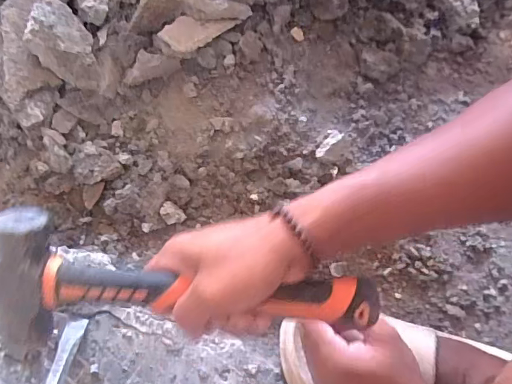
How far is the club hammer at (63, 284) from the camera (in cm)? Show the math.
Edge pixels: (0, 281), (374, 284)
True span parallel to the image plane ≈ 28.9 cm
Span in the image = √((374 − 0)² + (284 − 281)²) = 374 px
Focal length ≈ 450 px
Distance from the camera = focal length × true span / span in the image = 450 × 28.9 / 374 = 34.8 cm
